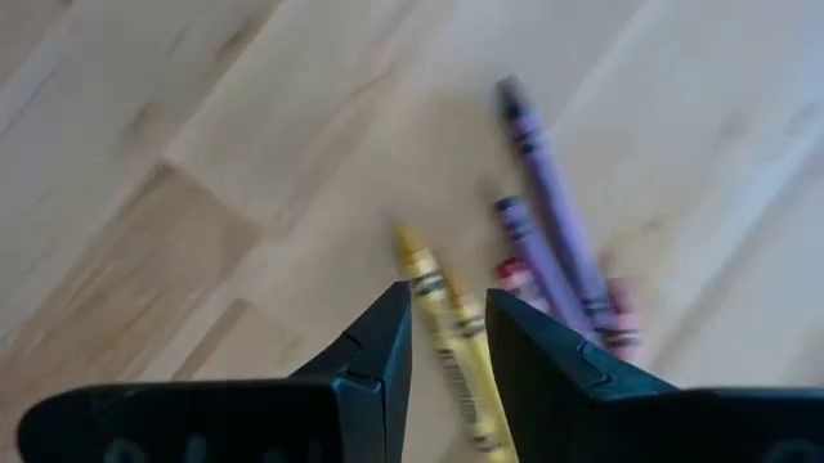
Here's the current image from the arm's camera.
What vertical offset, in the gripper frame, lies between the yellow crayon at pixel (493,444) and the gripper's approach axis?
6.6 centimeters down.

To center the purple crayon at pixel (528,134) on the gripper's axis, what sideways and vertical motion is required?
2.6 centimeters to the right, then 3.7 centimeters up.

sideways offset the yellow crayon at pixel (493,444) vs gripper
1.5 centimeters to the right.

